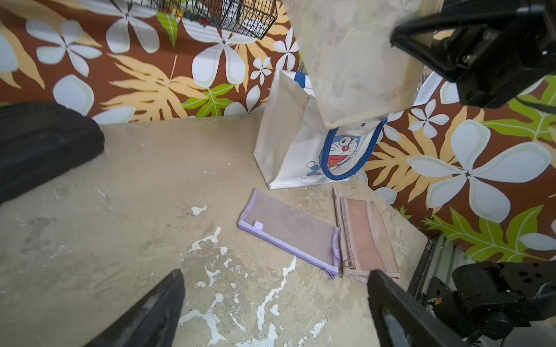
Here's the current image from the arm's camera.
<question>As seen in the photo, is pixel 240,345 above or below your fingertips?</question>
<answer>below</answer>
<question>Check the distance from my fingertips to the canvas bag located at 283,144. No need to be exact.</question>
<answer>approx. 40 cm</answer>
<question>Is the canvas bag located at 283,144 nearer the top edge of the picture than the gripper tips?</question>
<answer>yes</answer>
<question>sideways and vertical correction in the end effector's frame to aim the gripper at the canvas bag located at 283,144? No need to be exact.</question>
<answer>right: 2 cm and down: 7 cm</answer>
